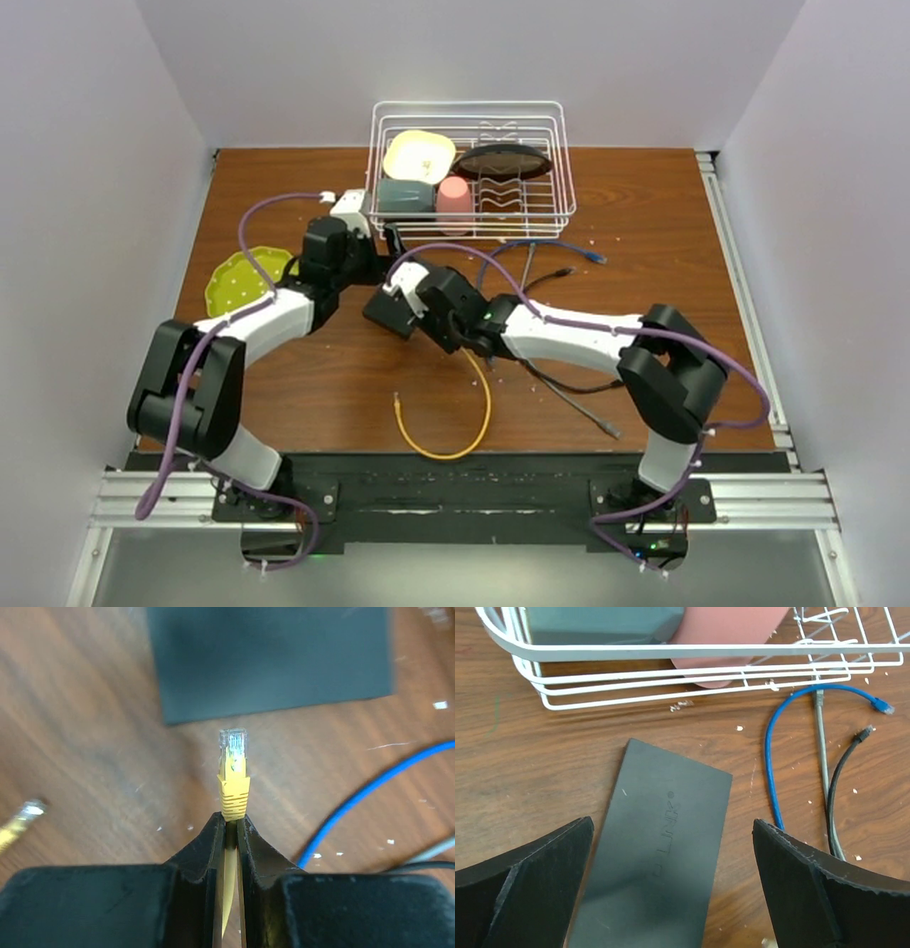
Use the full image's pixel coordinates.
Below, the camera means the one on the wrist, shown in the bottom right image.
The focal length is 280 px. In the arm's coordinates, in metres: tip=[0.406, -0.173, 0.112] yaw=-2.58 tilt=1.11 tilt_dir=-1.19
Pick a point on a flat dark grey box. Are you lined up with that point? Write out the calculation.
Flat dark grey box: pixel (662, 849)
Spot straight below the gripper: (641, 831)
Gap right in the picture ~ 0.017 m
Gap up in the picture ~ -0.013 m
Picture right, in the arm's axes = (cos(yaw), sin(yaw)) = (cos(-2.58), sin(-2.58)) = (-0.846, -0.533)
Picture up, in the arm's axes = (-sin(yaw), cos(yaw)) = (0.533, -0.846)
Move = gap right * picture right + gap up * picture up = 0.017 * (-0.846, -0.533) + (-0.013) * (0.533, -0.846) = (-0.021, 0.002) m
Target = tip + move = (0.406, -0.173) + (-0.021, 0.002) = (0.385, -0.171) m
Length of the move = sqrt((-0.021)**2 + 0.002**2) = 0.021 m
Lined up (within 0.02 m)? 0.021 >= 0.02, so no
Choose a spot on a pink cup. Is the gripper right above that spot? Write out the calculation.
Pink cup: pixel (725, 636)
Spot straight below the gripper: (641, 831)
Gap right in the picture ~ 0.043 m
Gap up in the picture ~ 0.142 m
Picture right, in the arm's axes = (cos(yaw), sin(yaw)) = (cos(-2.58), sin(-2.58)) = (-0.846, -0.533)
Picture up, in the arm's axes = (-sin(yaw), cos(yaw)) = (0.533, -0.846)
Move = gap right * picture right + gap up * picture up = 0.043 * (-0.846, -0.533) + 0.142 * (0.533, -0.846) = (0.039, -0.143) m
Target = tip + move = (0.406, -0.173) + (0.039, -0.143) = (0.445, -0.316) m
Length of the move = sqrt(0.039**2 + (-0.143)**2) = 0.148 m
Lined up (within 0.02 m)? 0.148 >= 0.02, so no
